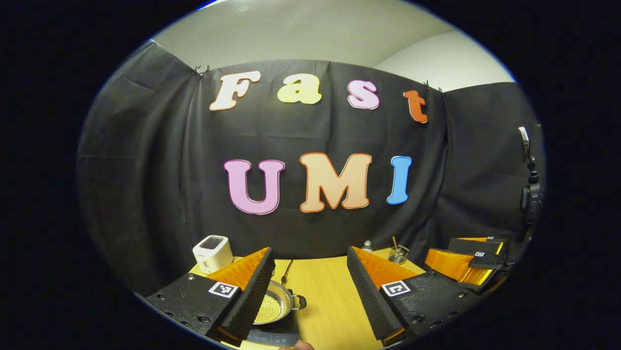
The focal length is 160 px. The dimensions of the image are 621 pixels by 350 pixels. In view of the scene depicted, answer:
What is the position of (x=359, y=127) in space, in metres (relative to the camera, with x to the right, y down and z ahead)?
(0.248, -0.274, 0.741)

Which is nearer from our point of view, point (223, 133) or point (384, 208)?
point (223, 133)

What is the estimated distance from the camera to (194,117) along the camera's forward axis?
66.1 cm

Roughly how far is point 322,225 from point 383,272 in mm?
703

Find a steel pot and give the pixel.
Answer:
(276, 305)

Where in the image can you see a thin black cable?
(283,278)

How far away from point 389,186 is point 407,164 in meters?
0.193

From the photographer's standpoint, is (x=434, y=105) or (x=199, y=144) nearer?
(x=199, y=144)

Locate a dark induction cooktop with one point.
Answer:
(275, 337)

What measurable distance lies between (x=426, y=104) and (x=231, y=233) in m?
1.567

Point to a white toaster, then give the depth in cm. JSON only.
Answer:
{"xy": [213, 252], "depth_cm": 50.0}

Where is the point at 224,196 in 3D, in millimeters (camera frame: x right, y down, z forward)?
(-431, 120, 707)

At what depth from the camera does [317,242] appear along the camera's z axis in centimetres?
75.8

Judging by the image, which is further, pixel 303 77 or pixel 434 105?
pixel 434 105

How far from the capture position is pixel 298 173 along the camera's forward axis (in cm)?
72.5

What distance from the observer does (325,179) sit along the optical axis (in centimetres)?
72.5

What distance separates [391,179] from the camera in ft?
2.549

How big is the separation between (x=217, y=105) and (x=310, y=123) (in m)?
0.519

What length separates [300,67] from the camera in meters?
0.694

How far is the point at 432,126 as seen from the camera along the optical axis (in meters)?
0.809

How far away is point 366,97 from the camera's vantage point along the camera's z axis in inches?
29.04
